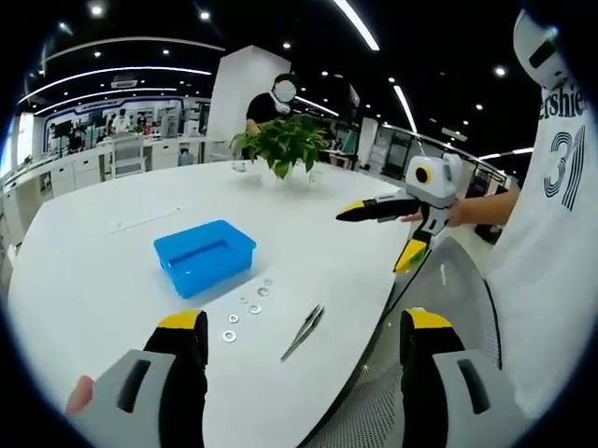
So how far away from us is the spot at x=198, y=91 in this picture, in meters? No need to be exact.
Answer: The depth is 3.60 m.
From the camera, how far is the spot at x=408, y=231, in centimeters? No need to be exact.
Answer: Roughly 70 cm.
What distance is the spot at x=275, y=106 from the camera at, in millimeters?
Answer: Depth: 1479 mm.
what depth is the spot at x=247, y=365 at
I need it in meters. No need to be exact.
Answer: I'd say 0.20 m.
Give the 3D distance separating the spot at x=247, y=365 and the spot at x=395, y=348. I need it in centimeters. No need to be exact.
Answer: They're about 23 cm apart.
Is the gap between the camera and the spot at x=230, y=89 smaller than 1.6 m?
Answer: no
